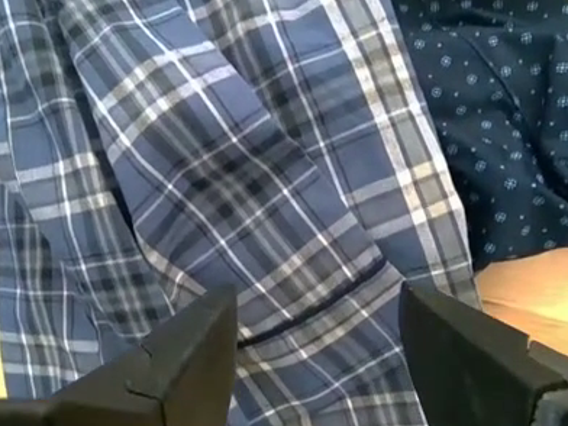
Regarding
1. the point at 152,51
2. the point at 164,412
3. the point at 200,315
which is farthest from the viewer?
the point at 152,51

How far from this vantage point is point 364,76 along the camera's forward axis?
9.06 inches

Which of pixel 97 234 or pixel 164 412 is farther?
pixel 97 234

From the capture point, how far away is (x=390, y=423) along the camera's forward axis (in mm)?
251

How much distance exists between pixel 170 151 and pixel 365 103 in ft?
0.315

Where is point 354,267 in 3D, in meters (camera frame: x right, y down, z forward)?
(0.033, 0.026, 0.225)

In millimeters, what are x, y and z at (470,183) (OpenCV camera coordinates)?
(93, -15, 236)

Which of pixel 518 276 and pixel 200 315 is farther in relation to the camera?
pixel 518 276

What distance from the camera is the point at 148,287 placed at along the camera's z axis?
0.760 ft

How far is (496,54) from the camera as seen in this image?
24.1cm

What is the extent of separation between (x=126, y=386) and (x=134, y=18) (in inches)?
8.04

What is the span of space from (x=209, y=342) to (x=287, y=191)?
150 mm

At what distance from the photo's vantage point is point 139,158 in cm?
21.2

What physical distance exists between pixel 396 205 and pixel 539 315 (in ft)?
0.319

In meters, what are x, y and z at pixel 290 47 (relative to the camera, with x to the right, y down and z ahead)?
(0.003, -0.081, 0.231)

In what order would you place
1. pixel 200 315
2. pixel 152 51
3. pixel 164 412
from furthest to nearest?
pixel 152 51
pixel 200 315
pixel 164 412

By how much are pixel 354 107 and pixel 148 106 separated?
0.317 ft

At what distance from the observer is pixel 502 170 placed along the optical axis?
0.761 feet

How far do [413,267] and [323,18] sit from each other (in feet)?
0.424

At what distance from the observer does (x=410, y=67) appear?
0.234 m

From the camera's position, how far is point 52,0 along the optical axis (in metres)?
0.228

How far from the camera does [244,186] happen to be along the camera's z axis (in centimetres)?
22.2
